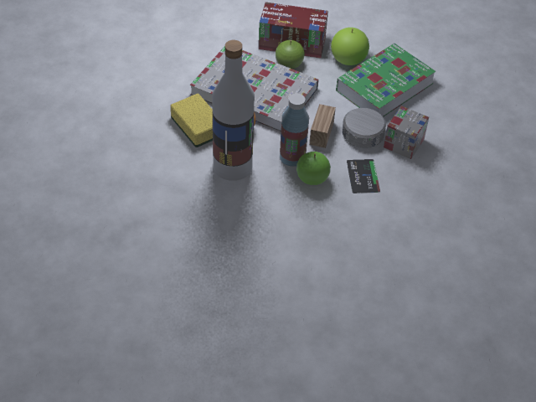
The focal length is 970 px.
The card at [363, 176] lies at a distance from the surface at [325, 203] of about 10cm.
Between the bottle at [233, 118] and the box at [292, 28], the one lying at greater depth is the box.
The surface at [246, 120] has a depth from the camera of 173cm.
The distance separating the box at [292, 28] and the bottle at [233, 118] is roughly 40cm.
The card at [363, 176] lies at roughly 186cm from the camera.
